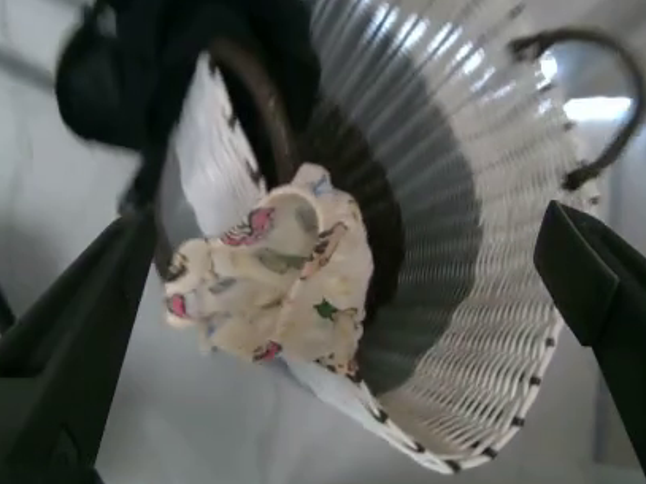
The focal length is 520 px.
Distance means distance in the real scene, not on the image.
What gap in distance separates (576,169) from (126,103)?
1.233 feet

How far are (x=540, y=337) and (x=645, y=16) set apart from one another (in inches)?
29.66

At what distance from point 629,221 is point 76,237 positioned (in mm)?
1034

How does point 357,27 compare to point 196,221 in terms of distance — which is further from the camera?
point 357,27

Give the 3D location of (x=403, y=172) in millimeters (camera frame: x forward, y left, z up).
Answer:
(676, -107, 92)

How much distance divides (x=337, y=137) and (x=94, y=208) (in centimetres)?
35.9

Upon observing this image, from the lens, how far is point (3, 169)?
0.687 m

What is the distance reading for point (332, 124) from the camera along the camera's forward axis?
71.2cm

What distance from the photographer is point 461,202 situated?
60.3 centimetres

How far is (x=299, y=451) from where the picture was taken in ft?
2.485

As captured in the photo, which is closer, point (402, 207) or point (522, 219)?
point (522, 219)

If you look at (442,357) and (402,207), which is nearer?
(442,357)

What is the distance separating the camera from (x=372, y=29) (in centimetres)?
58.3

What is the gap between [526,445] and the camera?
2.975 feet

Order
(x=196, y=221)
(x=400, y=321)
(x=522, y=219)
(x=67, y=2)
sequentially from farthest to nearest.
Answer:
1. (x=67, y=2)
2. (x=400, y=321)
3. (x=522, y=219)
4. (x=196, y=221)

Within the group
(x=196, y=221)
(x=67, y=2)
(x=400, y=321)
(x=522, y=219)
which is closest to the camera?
(x=196, y=221)

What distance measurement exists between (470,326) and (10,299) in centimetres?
57.6

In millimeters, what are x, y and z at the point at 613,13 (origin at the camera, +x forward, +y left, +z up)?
(879, -501, 394)

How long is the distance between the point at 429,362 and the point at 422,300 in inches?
4.43

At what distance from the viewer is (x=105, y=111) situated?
0.359 metres

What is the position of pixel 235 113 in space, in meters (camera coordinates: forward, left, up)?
(0.340, 0.058, 0.086)

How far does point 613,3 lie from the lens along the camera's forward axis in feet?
2.819

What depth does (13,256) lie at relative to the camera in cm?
67.1
